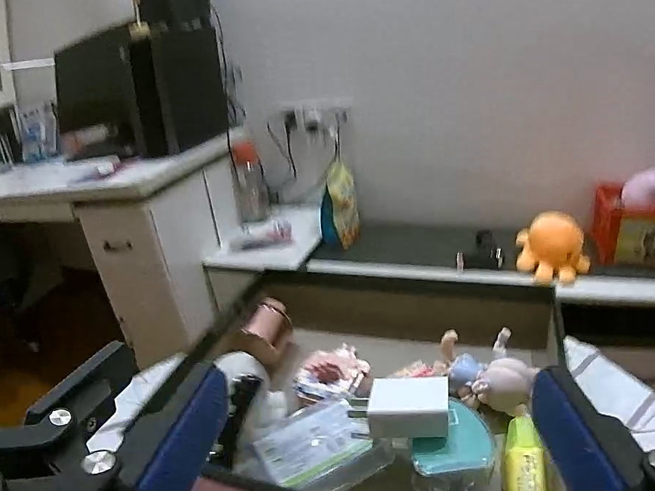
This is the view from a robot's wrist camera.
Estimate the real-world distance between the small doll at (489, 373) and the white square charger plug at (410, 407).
~7.8 centimeters
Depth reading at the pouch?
~26.6 centimeters
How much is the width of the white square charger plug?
~4.9 centimeters
